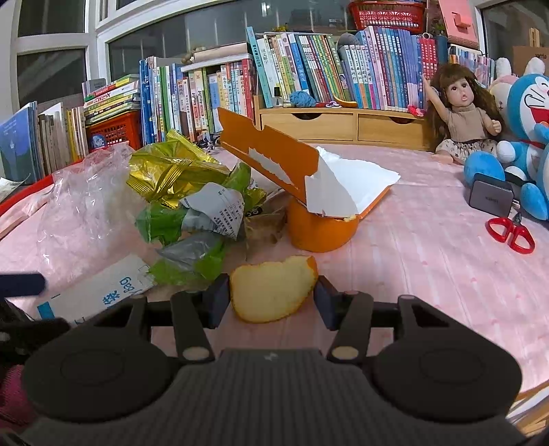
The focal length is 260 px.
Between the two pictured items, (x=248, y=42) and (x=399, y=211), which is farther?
(x=248, y=42)

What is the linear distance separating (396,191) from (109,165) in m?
0.35

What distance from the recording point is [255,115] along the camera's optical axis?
24.63 inches

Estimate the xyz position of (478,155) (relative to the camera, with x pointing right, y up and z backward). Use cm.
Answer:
(31.7, 9.7, -28.9)

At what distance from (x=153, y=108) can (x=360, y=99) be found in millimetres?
574

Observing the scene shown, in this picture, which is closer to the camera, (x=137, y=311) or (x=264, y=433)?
(x=264, y=433)

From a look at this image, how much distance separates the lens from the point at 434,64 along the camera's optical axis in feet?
1.55

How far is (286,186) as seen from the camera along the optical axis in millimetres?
196

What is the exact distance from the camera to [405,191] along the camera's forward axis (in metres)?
0.32

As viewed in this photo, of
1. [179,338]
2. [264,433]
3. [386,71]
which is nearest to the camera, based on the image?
[264,433]

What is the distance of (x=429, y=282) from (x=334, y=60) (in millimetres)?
620

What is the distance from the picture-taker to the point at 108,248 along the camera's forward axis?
23.9 centimetres

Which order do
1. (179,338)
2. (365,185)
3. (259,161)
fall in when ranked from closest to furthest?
1. (179,338)
2. (259,161)
3. (365,185)

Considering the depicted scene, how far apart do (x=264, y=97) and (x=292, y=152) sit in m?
0.53

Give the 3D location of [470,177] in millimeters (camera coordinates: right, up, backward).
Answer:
(299, 63, -297)

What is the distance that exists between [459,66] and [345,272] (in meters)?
0.54

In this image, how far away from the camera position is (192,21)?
29.08 inches

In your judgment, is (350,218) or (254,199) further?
(254,199)

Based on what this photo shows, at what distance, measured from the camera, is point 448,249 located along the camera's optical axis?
7.76 inches

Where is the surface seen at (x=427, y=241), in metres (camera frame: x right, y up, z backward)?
(0.149, -0.021, -0.213)

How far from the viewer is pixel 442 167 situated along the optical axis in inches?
16.00

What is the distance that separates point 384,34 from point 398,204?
0.51m

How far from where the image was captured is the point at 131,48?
2.671 feet
